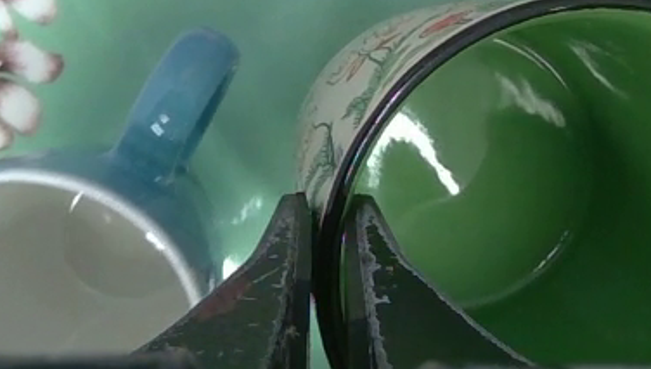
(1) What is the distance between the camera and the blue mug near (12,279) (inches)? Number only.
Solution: 9.4
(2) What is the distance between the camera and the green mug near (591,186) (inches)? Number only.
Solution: 7.9
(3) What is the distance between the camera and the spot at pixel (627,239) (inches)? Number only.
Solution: 7.4
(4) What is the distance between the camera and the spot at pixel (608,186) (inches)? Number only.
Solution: 7.7
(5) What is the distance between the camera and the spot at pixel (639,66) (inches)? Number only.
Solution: 6.4
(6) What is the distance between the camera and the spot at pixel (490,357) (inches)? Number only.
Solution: 3.1
